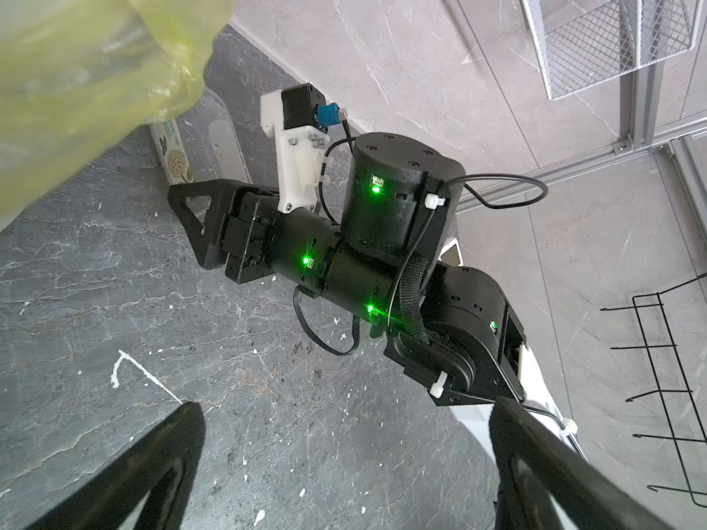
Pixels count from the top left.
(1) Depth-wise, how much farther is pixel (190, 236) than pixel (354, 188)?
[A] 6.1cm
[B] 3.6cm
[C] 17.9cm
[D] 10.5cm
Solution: A
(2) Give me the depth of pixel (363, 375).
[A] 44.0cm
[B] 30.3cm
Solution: A
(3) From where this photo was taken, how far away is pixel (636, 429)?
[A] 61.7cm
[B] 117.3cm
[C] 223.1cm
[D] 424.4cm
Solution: A
